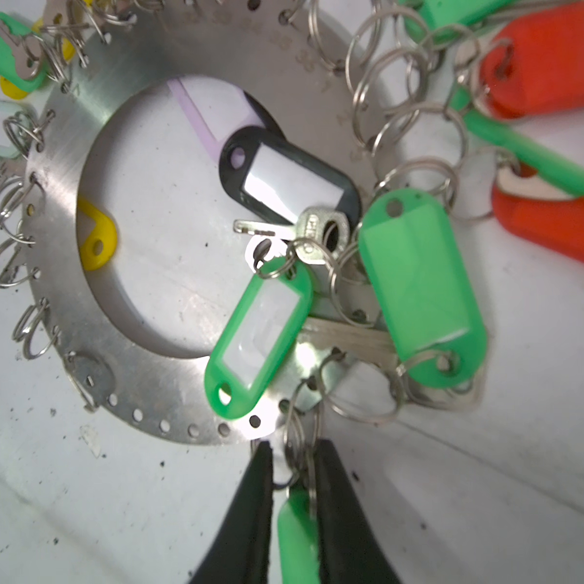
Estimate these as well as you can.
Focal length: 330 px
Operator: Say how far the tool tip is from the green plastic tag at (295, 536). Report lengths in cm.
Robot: 1.7
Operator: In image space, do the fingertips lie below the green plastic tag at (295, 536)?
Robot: no
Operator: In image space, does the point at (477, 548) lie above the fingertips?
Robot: no
